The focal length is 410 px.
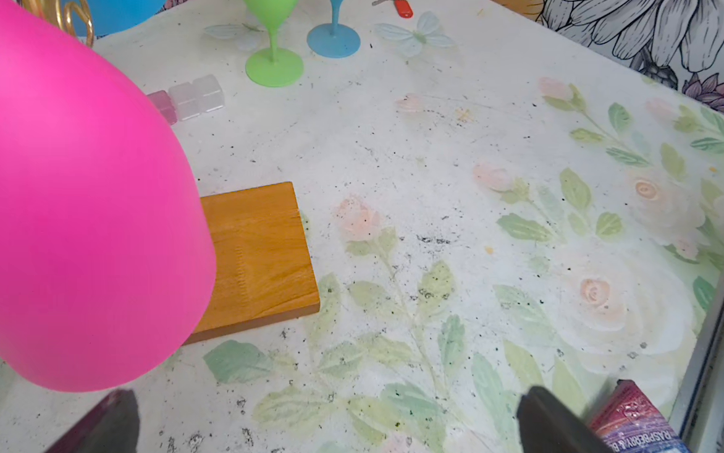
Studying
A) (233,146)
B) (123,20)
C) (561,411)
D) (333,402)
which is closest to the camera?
(561,411)

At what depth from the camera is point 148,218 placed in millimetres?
120

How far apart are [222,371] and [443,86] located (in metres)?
0.404

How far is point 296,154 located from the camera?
1.474 ft

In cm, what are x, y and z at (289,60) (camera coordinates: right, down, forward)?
(-9.8, -20.8, 53.0)

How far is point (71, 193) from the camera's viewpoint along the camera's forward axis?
10.1cm

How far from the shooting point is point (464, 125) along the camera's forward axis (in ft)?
1.644

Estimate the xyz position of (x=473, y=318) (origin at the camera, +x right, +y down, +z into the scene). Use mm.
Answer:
(94, 71, 376)

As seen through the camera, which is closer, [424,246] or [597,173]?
[424,246]

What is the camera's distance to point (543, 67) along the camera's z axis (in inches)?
22.81

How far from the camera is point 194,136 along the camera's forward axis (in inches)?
17.66

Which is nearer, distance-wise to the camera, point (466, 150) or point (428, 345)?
point (428, 345)

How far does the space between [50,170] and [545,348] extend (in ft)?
1.213

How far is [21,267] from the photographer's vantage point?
10.5 centimetres

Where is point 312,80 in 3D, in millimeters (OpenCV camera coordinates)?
(-65, -178, 517)

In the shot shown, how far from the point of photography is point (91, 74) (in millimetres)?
101

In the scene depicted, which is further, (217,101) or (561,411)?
(217,101)

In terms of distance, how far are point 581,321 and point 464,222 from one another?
4.94 inches

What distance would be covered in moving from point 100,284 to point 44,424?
0.259 metres

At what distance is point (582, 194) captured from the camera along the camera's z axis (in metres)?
0.462

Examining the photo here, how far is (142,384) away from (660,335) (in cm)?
42.7

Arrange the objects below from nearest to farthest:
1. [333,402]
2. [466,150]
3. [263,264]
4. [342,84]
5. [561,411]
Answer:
[561,411] < [333,402] < [263,264] < [466,150] < [342,84]

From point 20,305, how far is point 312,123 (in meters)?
0.390
